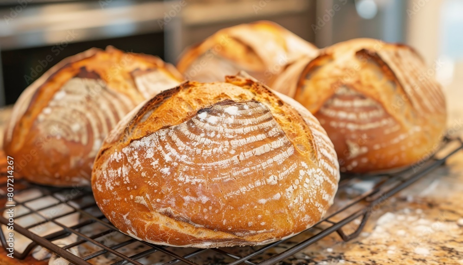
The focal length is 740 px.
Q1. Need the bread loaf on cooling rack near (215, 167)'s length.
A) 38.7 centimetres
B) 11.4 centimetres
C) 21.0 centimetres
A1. C) 21.0 centimetres

